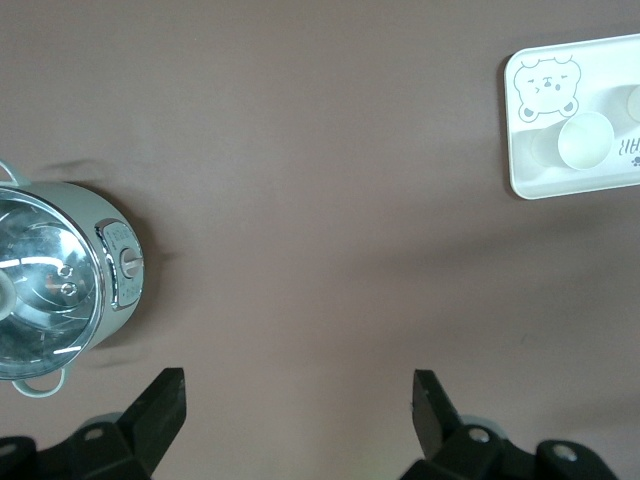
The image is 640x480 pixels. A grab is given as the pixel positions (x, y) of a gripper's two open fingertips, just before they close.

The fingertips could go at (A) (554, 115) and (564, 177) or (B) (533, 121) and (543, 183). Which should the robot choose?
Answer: A

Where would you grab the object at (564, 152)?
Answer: [[569, 110], [572, 175]]

